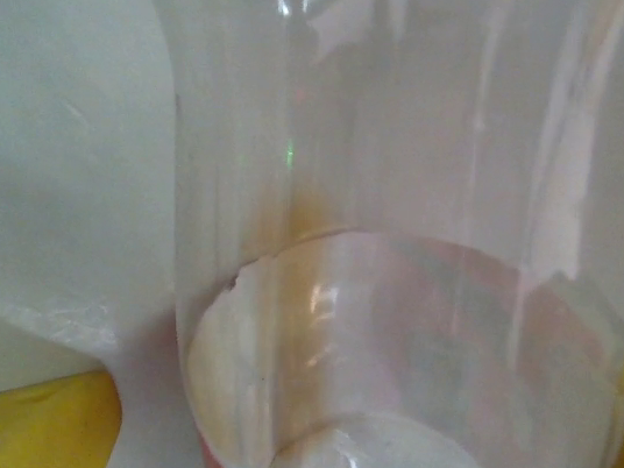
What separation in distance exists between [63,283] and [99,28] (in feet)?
0.136

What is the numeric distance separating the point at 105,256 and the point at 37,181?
17 millimetres

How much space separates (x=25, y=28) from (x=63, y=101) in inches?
0.41

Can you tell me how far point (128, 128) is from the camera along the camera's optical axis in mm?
74

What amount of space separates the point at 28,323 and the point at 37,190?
2.3 centimetres

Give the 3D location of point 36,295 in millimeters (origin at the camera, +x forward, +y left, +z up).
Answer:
(76, 45, -10)

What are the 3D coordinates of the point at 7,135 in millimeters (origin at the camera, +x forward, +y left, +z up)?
(65, 43, 14)

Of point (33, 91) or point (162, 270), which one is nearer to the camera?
point (33, 91)

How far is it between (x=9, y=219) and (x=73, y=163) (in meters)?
0.012

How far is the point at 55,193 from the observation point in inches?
2.81

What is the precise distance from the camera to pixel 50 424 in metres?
0.076

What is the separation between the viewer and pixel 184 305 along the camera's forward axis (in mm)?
95

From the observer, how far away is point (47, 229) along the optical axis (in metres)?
0.073

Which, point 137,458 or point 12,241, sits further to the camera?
point 137,458

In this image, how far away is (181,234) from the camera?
0.297ft

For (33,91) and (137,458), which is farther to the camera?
(137,458)

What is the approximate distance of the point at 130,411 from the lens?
0.315 feet

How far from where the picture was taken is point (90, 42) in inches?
2.57

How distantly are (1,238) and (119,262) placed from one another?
1.8 centimetres

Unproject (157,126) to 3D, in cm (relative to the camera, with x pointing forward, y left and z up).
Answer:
(7.6, 2.6, 1.8)

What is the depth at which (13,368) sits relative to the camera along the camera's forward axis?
7.8 centimetres
